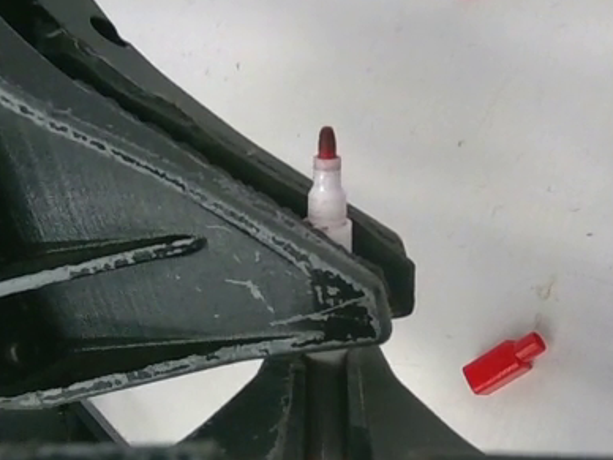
Question: Which is at less depth: point [582, 149] or point [48, 125]?
Answer: Point [48, 125]

Question: I'm trying to figure out if point [87, 408] or point [378, 299] is closer to the camera. Which?
Answer: Point [378, 299]

Question: Give the depth of point [196, 346] relative to the camera.
Answer: 11.3 centimeters

Question: Estimate the distance from the camera to point [225, 320].
Answer: 11.1 centimeters

Question: How far does the camera sit from point [94, 312]?
Answer: 11.8 centimeters

Question: In the actual world, point [48, 125] is how far from point [87, 408]?
Answer: 42.3 centimeters

